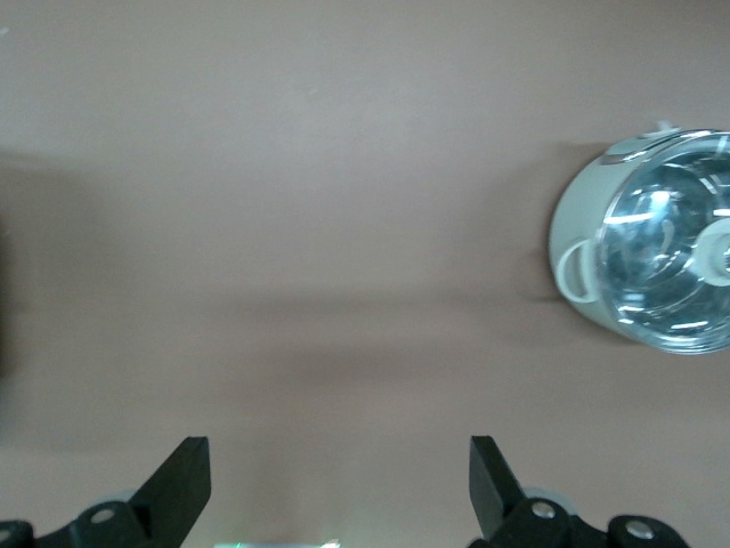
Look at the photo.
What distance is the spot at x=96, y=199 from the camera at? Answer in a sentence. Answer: From the look of it, the spot at x=96, y=199 is 0.570 meters from the camera.
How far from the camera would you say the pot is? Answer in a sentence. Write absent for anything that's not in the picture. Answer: The pot has a depth from the camera of 0.572 meters.
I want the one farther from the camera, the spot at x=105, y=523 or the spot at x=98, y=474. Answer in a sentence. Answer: Of the spot at x=105, y=523 and the spot at x=98, y=474, the more remote from the camera is the spot at x=98, y=474.
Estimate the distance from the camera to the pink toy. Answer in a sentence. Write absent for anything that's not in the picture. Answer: absent
